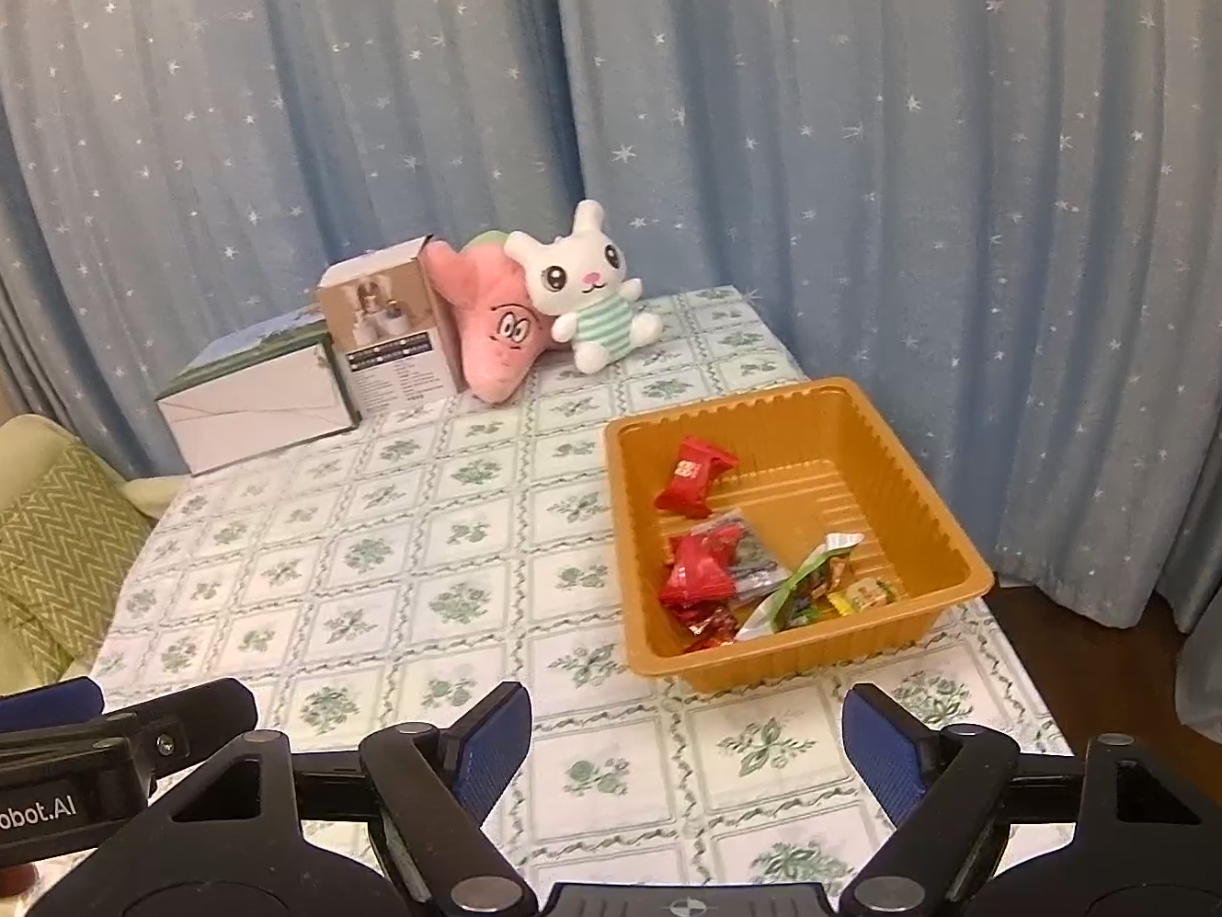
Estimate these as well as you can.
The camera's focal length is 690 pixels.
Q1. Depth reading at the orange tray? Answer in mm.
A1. 587 mm

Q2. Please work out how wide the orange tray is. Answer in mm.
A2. 215 mm

